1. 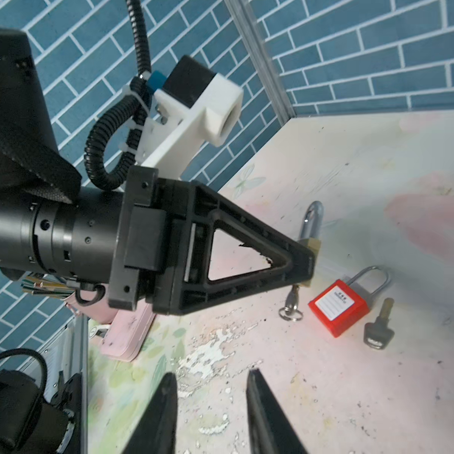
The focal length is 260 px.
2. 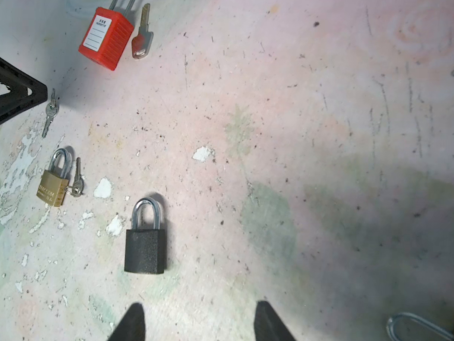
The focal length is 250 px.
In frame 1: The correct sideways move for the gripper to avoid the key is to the left.
